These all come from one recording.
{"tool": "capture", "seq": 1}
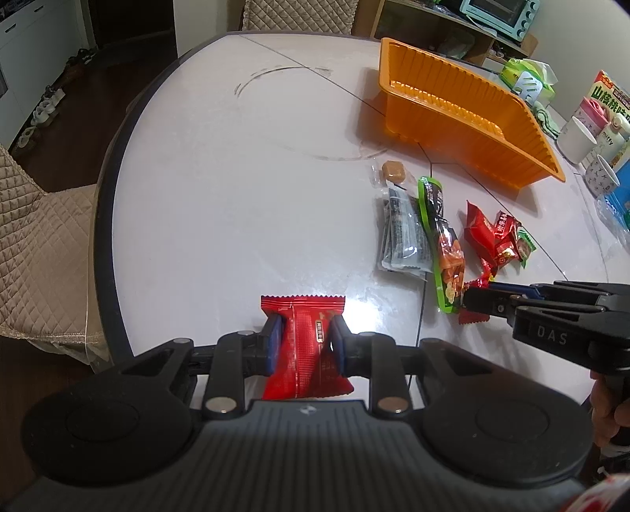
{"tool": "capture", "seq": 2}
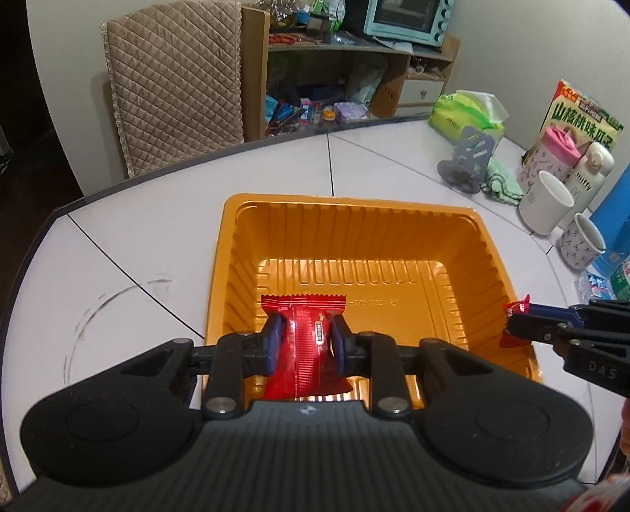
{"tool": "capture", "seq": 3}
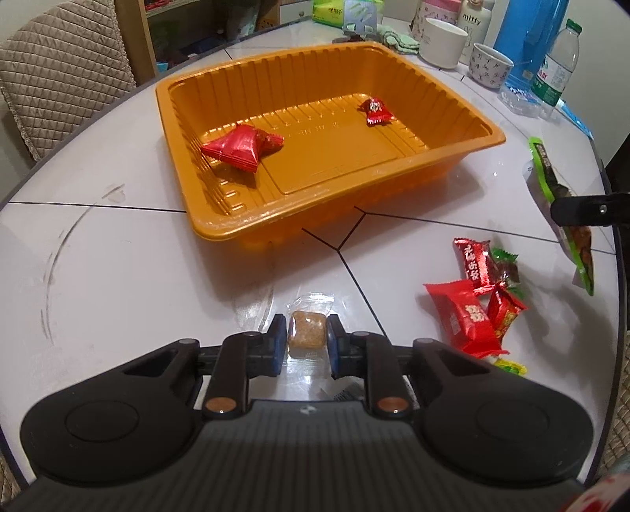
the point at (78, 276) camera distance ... 19.5 centimeters
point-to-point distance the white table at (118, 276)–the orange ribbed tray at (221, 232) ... 12.7 centimeters
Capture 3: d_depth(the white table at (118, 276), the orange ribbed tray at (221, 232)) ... 5.8 centimeters
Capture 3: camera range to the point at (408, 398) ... 6.2 centimeters
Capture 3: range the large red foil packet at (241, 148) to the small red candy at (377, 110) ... 16.9 centimeters
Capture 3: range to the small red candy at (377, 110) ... 30.1 centimeters
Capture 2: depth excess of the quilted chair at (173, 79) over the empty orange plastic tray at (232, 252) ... 50.2 centimeters
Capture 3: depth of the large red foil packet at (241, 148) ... 22.8 centimeters
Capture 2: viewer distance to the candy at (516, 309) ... 18.0 centimeters
